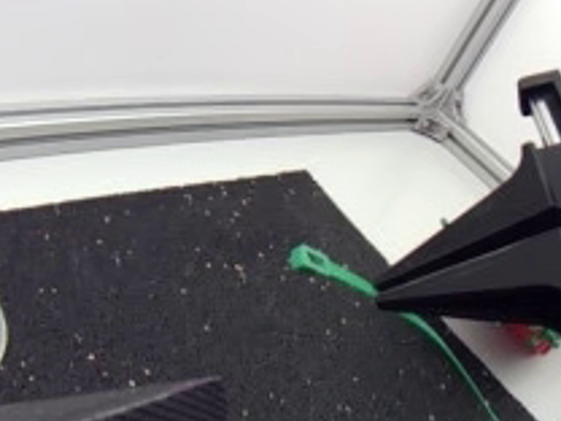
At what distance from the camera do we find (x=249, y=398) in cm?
43.1

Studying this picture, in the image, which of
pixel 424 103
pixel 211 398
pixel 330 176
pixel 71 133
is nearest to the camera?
pixel 211 398

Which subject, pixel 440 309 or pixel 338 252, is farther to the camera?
pixel 338 252

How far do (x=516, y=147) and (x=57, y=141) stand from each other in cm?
67.6

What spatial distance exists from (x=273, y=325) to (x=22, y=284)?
20.5 centimetres

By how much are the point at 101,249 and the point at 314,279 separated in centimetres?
19.7

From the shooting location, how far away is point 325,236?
62.3 cm

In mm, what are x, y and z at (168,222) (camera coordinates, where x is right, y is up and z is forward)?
(-102, -10, 548)

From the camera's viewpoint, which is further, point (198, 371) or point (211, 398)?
point (198, 371)

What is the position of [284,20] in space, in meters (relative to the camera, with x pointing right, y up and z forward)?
(-0.001, 0.224, 0.700)

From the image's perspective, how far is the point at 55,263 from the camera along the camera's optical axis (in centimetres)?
46.0

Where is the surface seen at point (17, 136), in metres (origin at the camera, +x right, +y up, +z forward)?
(-0.253, 0.070, 0.542)

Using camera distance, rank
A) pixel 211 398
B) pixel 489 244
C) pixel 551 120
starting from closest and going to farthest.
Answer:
pixel 211 398
pixel 489 244
pixel 551 120

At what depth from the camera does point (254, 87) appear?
0.751m

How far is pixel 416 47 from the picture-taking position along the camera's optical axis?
2.896 ft

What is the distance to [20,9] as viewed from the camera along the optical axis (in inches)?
19.69

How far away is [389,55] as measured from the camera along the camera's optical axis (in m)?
0.858

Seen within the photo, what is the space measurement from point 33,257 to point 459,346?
39.4 centimetres

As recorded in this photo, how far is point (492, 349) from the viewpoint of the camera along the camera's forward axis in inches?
23.28

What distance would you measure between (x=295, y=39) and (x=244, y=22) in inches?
3.41

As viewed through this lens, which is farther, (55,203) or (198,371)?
(55,203)

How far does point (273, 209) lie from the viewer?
625 mm

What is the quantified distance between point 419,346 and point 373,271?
0.097m
